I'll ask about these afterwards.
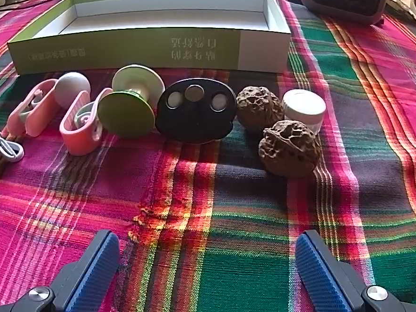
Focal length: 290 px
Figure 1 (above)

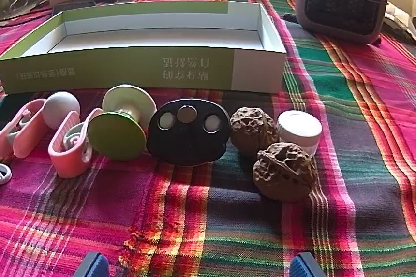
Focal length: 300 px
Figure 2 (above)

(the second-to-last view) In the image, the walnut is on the right.
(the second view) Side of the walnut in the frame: right.
